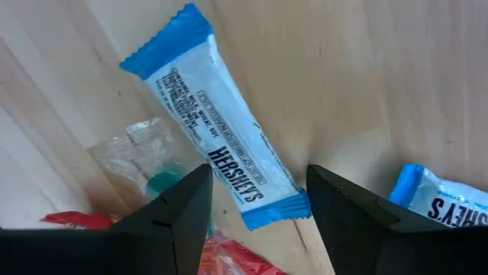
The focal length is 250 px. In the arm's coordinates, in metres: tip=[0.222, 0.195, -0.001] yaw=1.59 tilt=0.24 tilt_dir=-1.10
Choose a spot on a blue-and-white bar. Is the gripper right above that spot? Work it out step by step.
Blue-and-white bar: pixel (221, 145)
Going straight down, the gripper lands at: (266, 178)
Offset right in the picture ≈ -0.019 m
Offset up in the picture ≈ 0.015 m
Picture right, in the arm's axes = (cos(yaw), sin(yaw)) = (cos(1.59), sin(1.59)) = (-0.019, 1.000)
Picture up, in the arm's axes = (-sin(yaw), cos(yaw)) = (-1.000, -0.019)
Move = offset right × picture right + offset up × picture up = -0.019 × (-0.019, 1.000) + 0.015 × (-1.000, -0.019) = (-0.015, -0.019) m
Goal = tip + move = (0.222, 0.195) + (-0.015, -0.019) = (0.207, 0.176) m
Length of the move = √((-0.015)² + (-0.019)²) = 0.024 m
Lined up (within 0.02 m)? 0.024 ≥ 0.02, so no
